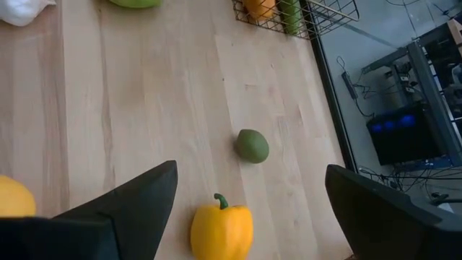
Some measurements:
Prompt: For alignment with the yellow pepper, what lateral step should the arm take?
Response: left by 2.4 centimeters

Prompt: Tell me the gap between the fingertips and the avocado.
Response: 26.1 centimeters

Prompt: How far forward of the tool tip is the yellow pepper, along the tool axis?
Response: 11.9 centimeters

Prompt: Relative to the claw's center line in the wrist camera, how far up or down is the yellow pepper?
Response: down by 14.8 centimeters

